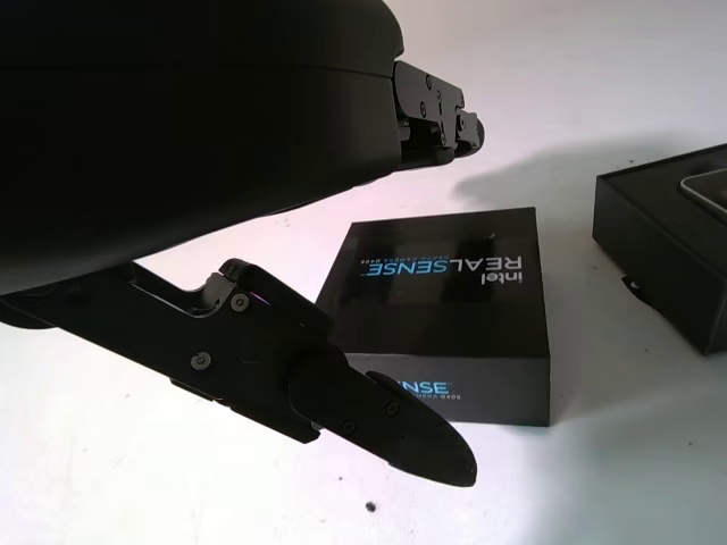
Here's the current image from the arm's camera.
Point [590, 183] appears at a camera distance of twenty-six centimetres.
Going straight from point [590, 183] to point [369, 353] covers nineteen centimetres.
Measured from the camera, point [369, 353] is fifteen centimetres away.
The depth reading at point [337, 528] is sixteen centimetres.
